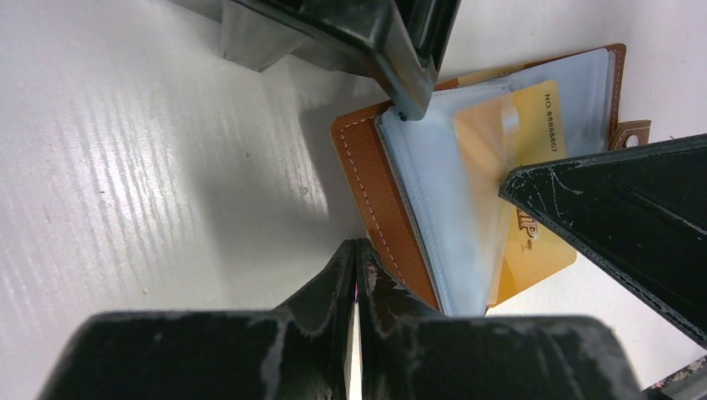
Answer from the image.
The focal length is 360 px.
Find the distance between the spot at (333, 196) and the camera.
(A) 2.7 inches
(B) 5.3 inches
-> B
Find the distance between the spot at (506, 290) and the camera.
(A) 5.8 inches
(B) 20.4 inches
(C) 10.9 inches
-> A
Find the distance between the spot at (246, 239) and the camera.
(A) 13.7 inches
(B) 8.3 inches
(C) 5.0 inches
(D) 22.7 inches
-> C
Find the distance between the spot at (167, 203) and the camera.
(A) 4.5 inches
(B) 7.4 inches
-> A
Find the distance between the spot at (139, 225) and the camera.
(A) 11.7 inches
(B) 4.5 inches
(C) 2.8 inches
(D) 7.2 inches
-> B
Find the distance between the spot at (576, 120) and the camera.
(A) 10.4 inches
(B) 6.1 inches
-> B
